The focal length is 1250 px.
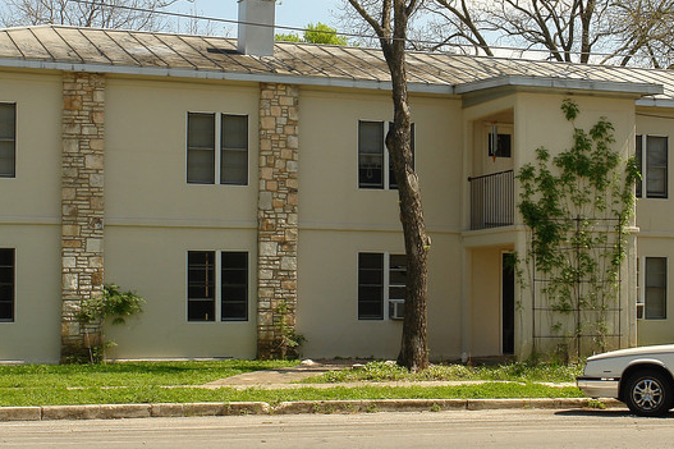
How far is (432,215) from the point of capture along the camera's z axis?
26685 mm

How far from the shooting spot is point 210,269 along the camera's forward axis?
25.0 metres

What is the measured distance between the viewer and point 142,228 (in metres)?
24.6

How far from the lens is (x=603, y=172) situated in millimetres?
25022

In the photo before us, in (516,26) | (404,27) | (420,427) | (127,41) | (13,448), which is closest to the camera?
(13,448)

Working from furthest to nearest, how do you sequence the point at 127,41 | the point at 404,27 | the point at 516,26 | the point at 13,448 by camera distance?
1. the point at 516,26
2. the point at 127,41
3. the point at 404,27
4. the point at 13,448

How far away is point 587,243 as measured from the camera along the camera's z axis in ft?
81.9

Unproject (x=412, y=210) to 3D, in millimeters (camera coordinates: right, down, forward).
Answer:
(1368, -256, 22604)

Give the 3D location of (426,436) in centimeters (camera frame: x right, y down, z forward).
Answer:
(104, 244, 1448)

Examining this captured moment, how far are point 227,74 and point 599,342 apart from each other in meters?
9.15

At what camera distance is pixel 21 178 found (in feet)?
78.4

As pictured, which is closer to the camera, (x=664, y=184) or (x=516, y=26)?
(x=664, y=184)

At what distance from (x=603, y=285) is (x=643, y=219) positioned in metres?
3.28

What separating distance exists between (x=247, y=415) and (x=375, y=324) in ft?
29.9

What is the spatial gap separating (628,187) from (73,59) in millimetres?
11277

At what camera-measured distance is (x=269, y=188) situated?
25141mm

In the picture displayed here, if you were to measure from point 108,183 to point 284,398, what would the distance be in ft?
26.4

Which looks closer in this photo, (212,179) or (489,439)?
(489,439)

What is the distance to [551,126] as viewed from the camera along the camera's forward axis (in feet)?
81.8

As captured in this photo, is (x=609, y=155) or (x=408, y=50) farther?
(x=408, y=50)

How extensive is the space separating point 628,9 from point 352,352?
9331mm

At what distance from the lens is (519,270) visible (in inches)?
974

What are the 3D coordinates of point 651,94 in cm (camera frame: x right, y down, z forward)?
(638, -264, 2502)
